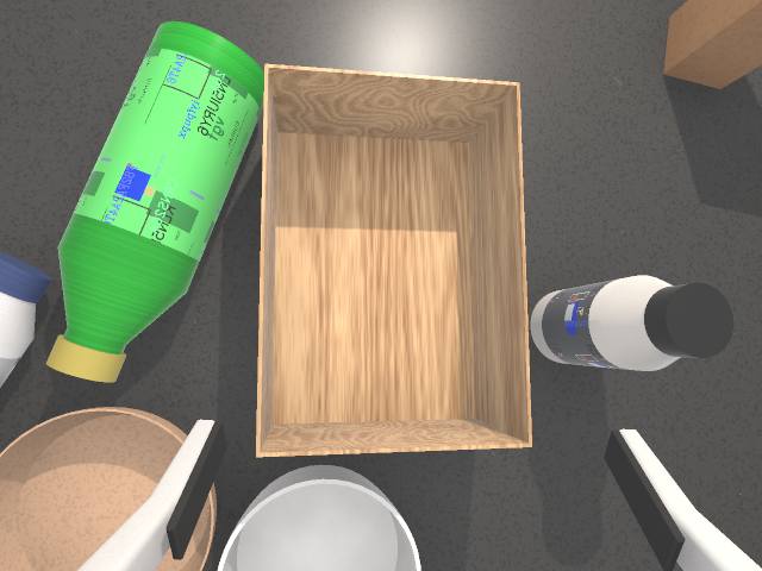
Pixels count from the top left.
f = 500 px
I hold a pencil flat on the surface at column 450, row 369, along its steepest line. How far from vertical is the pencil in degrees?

90 degrees

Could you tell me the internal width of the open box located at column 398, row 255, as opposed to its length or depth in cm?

11.5 cm

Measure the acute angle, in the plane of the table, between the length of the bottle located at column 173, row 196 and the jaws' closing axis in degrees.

72 degrees

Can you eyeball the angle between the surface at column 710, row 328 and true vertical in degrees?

90 degrees

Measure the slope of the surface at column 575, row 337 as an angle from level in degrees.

90 degrees

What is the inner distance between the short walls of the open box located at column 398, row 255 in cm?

16.4 cm

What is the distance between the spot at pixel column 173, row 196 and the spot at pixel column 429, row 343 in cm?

15.5 cm

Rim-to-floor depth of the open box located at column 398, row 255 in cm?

7.0 cm

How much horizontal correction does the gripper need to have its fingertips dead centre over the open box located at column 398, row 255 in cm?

6.4 cm

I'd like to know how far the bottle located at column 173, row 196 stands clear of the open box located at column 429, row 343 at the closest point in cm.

0.5 cm

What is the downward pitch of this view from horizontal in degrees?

80 degrees

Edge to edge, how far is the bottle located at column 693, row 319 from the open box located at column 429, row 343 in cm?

3.4 cm

